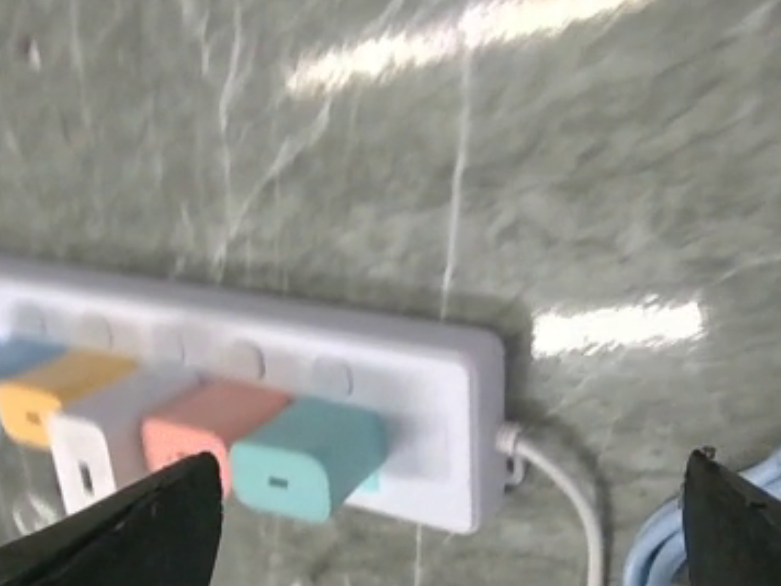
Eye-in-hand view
How far must I push the gripper forward so the fingertips line up with the power strip located at (x=428, y=385) in centimeters?
11.8
distance left right from fingers to the power strip located at (x=428, y=385) in centimeters? Use signs: + is right.
-1.4
